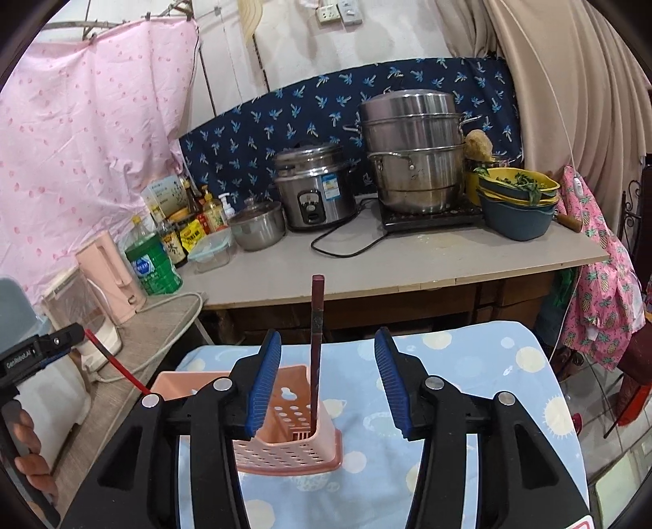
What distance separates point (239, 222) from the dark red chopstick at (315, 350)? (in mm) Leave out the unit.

627

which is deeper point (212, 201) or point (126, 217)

point (212, 201)

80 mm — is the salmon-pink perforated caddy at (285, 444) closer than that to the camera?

no

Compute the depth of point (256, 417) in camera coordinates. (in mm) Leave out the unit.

69

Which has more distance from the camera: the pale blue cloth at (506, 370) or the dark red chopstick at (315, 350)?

pale blue cloth

